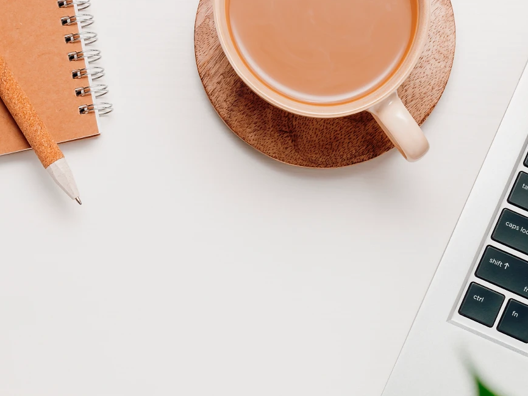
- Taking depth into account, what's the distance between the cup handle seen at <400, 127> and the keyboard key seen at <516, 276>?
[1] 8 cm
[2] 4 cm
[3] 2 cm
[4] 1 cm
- 1
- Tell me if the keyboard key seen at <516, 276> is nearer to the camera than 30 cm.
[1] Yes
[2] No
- 2
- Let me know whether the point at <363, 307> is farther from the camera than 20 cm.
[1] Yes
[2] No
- 1
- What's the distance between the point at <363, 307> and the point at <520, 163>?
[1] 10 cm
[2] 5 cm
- 1
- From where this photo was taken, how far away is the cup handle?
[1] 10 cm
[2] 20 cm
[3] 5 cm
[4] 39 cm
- 4
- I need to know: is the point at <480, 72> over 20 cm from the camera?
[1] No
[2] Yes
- 2
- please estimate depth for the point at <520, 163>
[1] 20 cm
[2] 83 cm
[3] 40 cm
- 3
